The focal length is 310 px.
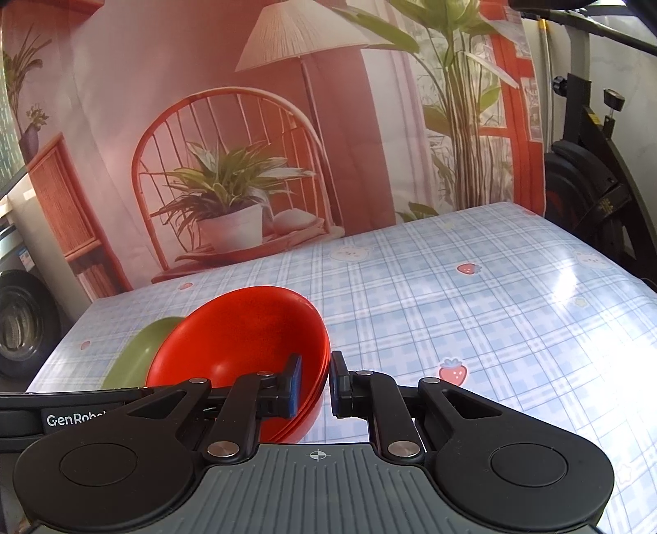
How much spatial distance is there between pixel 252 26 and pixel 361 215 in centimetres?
44.1

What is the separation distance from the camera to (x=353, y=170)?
1.849 ft

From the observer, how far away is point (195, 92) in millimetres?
455

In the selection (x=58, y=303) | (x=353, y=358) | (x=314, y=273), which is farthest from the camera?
(x=58, y=303)

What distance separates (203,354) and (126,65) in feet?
2.02

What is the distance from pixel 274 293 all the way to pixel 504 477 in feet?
0.48

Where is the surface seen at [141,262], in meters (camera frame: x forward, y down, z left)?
(0.654, -0.057, 0.417)

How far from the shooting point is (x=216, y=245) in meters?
0.63

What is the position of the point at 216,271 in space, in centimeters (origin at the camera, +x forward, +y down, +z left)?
(53.8, -2.6, 17.9)

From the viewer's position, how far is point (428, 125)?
0.50 meters

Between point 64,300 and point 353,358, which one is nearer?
point 353,358

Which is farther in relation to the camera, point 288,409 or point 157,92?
point 157,92

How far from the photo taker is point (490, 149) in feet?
1.68

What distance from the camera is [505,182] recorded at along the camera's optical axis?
0.54 m

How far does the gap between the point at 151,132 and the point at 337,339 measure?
53.1cm

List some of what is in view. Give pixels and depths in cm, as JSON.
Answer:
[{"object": "tabletop", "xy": [472, 321], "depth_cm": 27.2}]

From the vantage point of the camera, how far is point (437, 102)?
0.48 metres

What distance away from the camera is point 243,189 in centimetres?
57.1
